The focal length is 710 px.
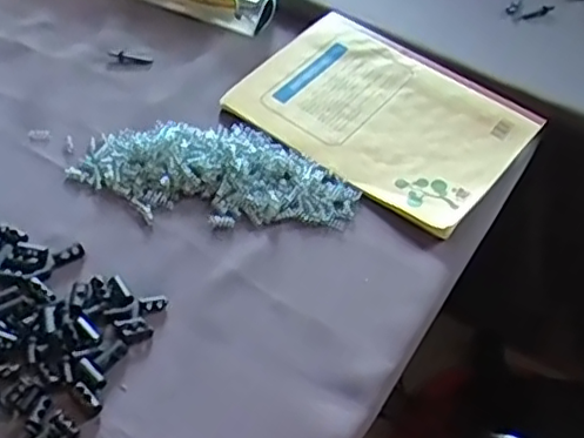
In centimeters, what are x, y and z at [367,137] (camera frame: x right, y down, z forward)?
(5.7, -6.1, 53.3)

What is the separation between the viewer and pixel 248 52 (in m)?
0.632

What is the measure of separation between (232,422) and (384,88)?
0.298 metres

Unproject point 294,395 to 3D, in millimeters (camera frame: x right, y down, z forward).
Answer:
(2, 97, 395)

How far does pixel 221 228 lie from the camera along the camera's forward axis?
472 mm

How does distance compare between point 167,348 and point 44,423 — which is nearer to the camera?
point 44,423

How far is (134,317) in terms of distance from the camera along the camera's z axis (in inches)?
16.48

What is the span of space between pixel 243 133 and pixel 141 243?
117mm

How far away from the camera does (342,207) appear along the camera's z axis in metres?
0.489

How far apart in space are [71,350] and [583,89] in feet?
1.790

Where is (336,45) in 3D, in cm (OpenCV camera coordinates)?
(3.8, -14.6, 59.2)

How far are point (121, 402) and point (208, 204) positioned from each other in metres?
0.147

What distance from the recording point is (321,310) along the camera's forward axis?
429 mm

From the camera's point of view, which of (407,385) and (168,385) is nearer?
(168,385)

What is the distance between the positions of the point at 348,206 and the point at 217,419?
0.575 feet

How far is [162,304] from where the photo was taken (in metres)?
0.427

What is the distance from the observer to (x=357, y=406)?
1.266 feet

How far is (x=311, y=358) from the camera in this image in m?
0.409

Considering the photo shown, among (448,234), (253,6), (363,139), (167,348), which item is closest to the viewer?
(167,348)

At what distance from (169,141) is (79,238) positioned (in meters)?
0.094

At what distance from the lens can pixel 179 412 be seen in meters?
0.385

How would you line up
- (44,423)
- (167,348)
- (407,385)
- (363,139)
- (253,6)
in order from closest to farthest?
1. (44,423)
2. (167,348)
3. (363,139)
4. (253,6)
5. (407,385)

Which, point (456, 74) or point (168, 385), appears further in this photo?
point (456, 74)
